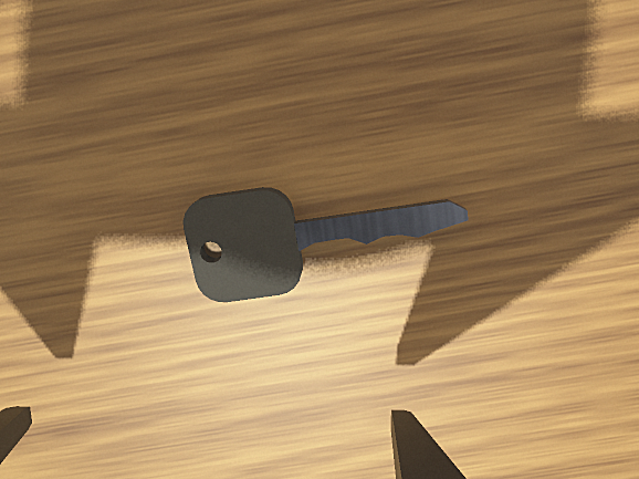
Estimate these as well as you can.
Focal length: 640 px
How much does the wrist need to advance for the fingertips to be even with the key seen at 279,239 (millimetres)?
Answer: 11 mm.
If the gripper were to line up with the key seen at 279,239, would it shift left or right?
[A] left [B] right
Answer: B
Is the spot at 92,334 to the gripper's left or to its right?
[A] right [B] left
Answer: B
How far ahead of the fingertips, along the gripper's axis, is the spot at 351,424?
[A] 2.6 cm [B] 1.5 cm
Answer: B
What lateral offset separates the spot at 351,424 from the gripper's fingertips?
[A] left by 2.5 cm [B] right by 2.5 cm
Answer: B
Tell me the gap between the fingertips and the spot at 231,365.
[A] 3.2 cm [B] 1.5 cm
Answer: B
